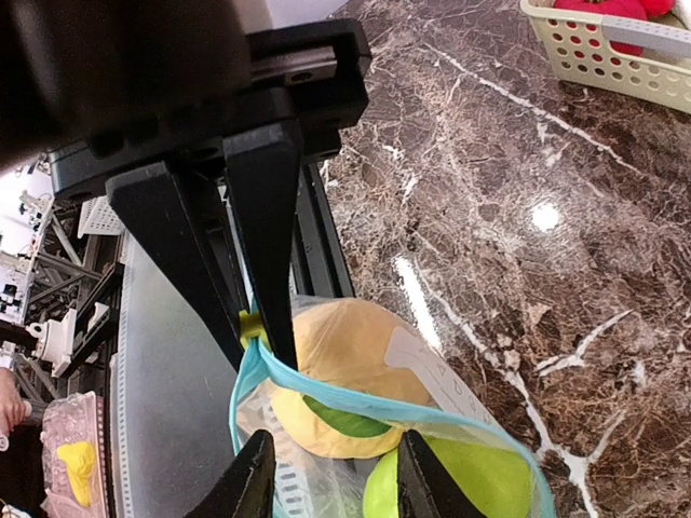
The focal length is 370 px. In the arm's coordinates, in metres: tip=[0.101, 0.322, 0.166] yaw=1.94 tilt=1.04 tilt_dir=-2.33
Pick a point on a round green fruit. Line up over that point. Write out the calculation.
Round green fruit: at (492, 475)
Spot straight below the gripper: (483, 426)
Error right in the image ~ 0.026 m
Error up in the image ~ -0.020 m
Image right, in the arm's axes = (cos(yaw), sin(yaw)) = (cos(1.94), sin(1.94)) = (-0.361, 0.933)
Image up, in the arm's axes = (-sin(yaw), cos(yaw)) = (-0.933, -0.361)
Move = error right * image right + error up * image up = 0.026 * (-0.361, 0.933) + (-0.020) * (-0.933, -0.361) = (0.009, 0.031) m
Goal = tip + move = (0.101, 0.322) + (0.009, 0.031) = (0.110, 0.353) m
Distance to move = sqrt(0.009**2 + 0.031**2) = 0.032 m
Lined up before the move (within 0.02 m)? 0.032 >= 0.02, so no
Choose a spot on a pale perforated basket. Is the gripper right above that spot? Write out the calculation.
Pale perforated basket: at (577, 38)
Spot straight below the gripper: (483, 426)
Error right in the image ~ 0.139 m
Error up in the image ~ 0.231 m
Image right, in the arm's axes = (cos(yaw), sin(yaw)) = (cos(1.94), sin(1.94)) = (-0.361, 0.933)
Image up, in the arm's axes = (-sin(yaw), cos(yaw)) = (-0.933, -0.361)
Move = error right * image right + error up * image up = 0.139 * (-0.361, 0.933) + 0.231 * (-0.933, -0.361) = (-0.266, 0.046) m
Goal = tip + move = (0.101, 0.322) + (-0.266, 0.046) = (-0.165, 0.368) m
Distance to move = sqrt((-0.266)**2 + 0.046**2) = 0.270 m
Lined up (within 0.02 m)? 0.270 >= 0.02, so no
